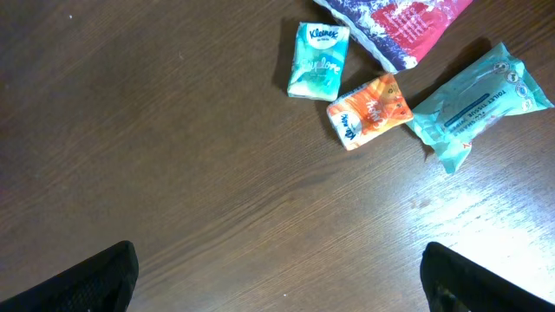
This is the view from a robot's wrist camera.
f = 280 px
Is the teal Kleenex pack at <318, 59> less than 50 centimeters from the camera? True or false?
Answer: True.
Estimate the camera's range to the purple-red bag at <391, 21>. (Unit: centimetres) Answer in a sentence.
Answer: The purple-red bag at <391, 21> is at a depth of 25 centimeters.
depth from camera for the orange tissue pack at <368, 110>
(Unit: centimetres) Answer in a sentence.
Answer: The scene depth at the orange tissue pack at <368, 110> is 29 centimeters.
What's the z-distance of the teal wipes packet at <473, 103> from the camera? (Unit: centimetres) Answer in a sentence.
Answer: The estimated depth of the teal wipes packet at <473, 103> from the camera is 27 centimeters.
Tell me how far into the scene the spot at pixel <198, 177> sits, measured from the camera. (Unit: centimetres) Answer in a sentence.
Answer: In this image, the depth of the spot at pixel <198, 177> is roughly 34 centimeters.
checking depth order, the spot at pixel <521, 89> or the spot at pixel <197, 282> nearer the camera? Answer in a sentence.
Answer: Comparing the spot at pixel <521, 89> and the spot at pixel <197, 282>, the smaller distance from the camera belongs to the spot at pixel <521, 89>.
